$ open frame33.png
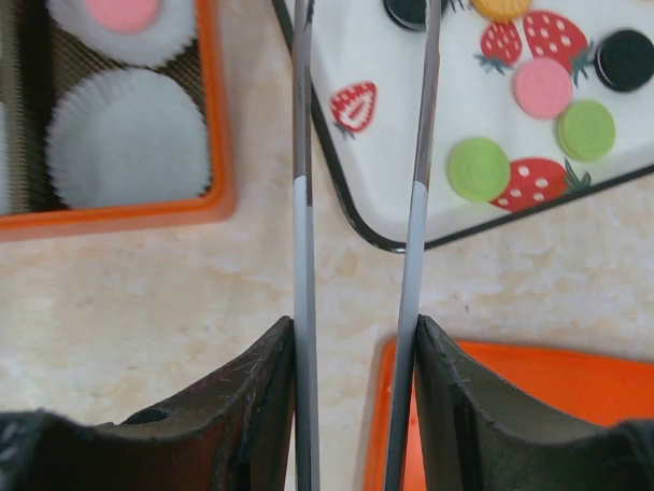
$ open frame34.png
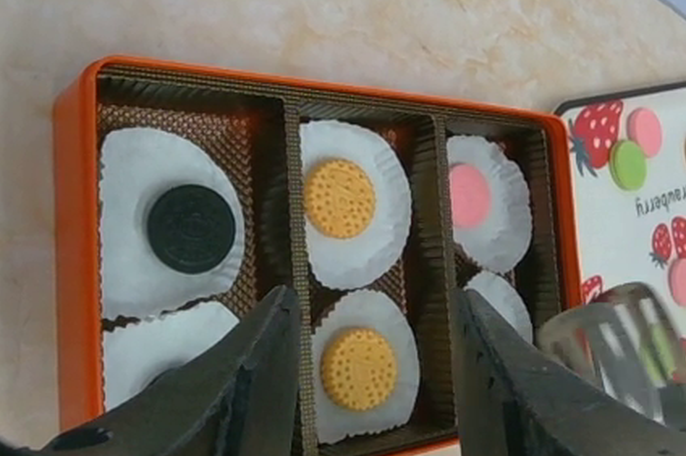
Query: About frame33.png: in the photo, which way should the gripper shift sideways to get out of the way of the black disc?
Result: left
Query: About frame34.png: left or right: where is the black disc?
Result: left
